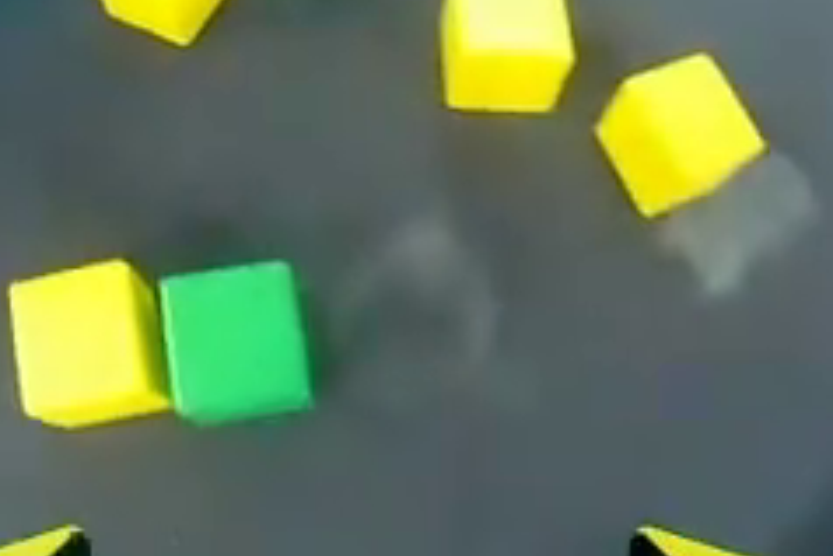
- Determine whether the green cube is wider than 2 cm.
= yes
